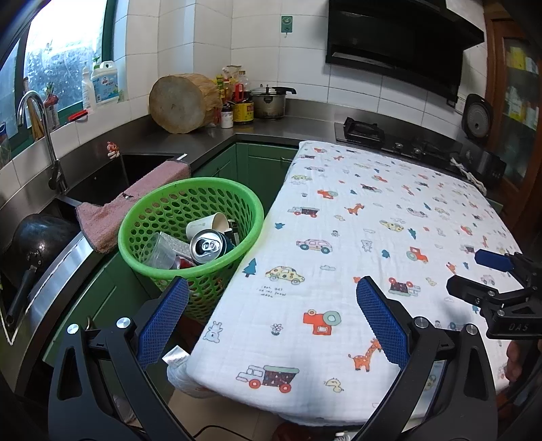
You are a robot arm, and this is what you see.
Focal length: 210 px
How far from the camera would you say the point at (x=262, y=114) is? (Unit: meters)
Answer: 1.075 meters
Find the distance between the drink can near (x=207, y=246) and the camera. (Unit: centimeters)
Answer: 29.4 centimeters
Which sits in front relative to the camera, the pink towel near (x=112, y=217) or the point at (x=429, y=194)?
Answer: the pink towel near (x=112, y=217)
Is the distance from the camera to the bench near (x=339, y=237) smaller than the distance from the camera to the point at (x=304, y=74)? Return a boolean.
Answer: true
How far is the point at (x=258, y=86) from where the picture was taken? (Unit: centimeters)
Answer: 116.6 centimeters
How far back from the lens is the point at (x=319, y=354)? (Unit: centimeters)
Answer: 18.4 centimeters
